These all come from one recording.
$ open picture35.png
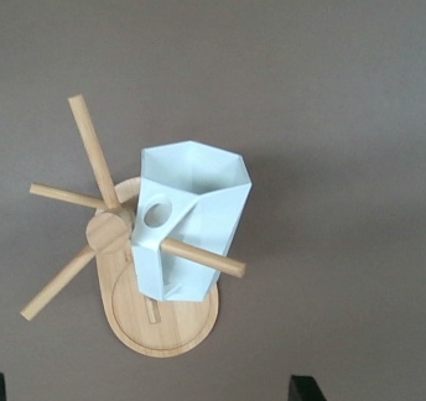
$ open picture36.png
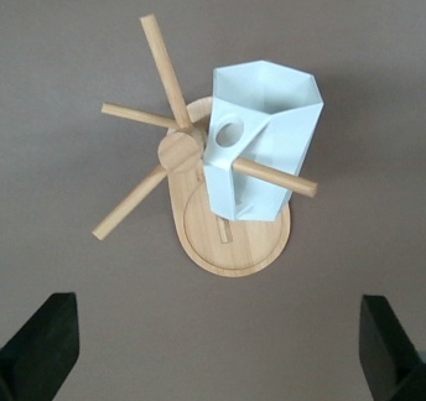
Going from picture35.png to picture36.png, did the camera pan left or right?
Left

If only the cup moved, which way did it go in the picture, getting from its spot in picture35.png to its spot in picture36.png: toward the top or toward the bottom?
Toward the top

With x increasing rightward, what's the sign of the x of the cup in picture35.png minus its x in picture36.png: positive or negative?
Negative

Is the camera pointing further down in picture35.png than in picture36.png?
No

